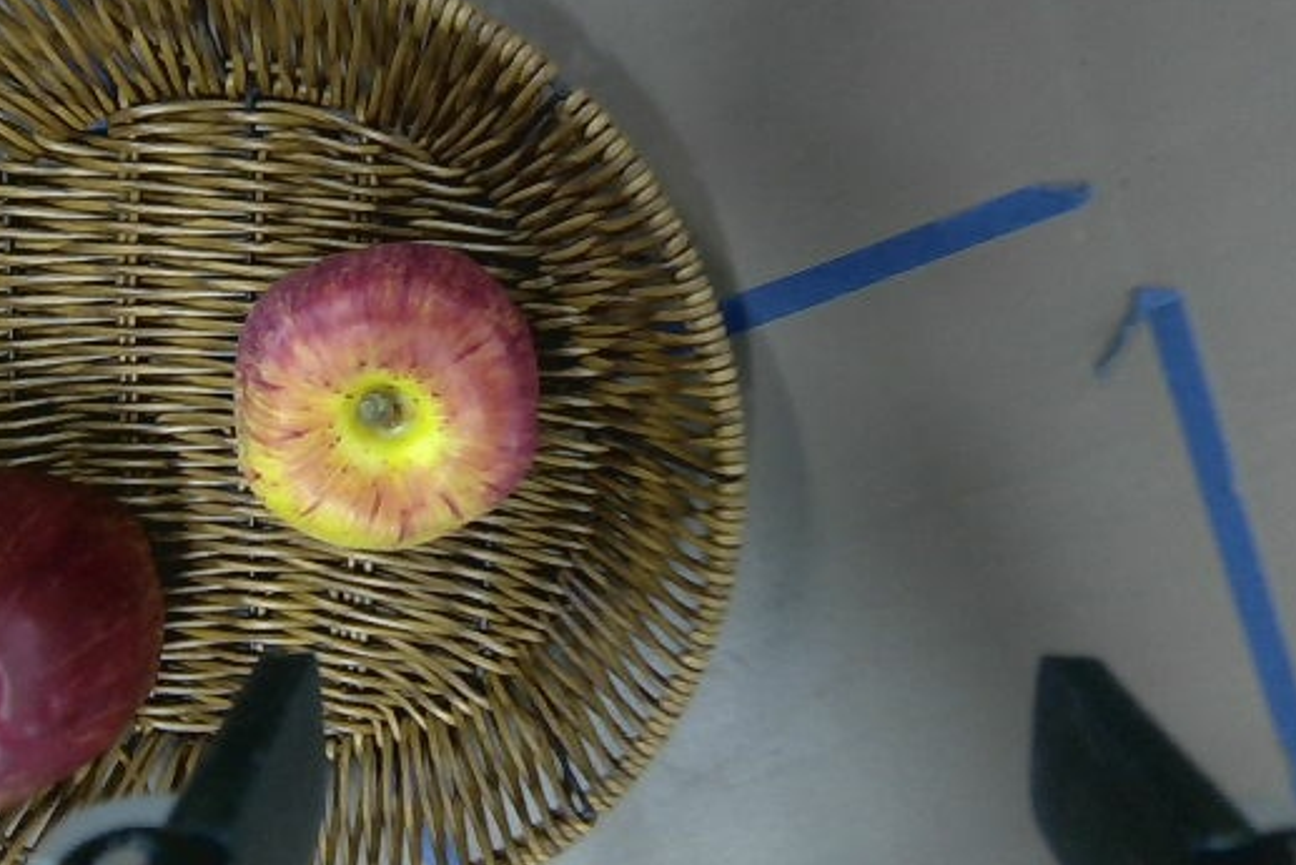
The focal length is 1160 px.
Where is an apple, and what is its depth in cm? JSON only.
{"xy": [384, 357], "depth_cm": 23.6}
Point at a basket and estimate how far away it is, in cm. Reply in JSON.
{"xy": [23, 216], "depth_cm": 29.2}
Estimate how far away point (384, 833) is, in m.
0.312
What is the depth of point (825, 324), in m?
0.304
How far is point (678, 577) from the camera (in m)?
0.282
